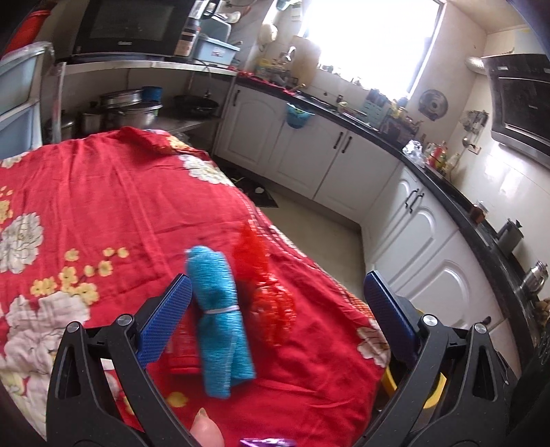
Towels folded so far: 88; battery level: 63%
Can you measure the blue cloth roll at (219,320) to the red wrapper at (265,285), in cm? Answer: About 7.1 cm apart.
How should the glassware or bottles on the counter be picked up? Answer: Grip them gently but firmly around the body and keep them upright.
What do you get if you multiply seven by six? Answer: Seven multiplied by six is forty-two.
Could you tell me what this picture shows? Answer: It shows a kitchen with white cabinets and dark countertops, seen from above a table with a red floral cloth, where a blue bundle and some red items lie between black gripper arms.
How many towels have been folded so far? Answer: 88 towels
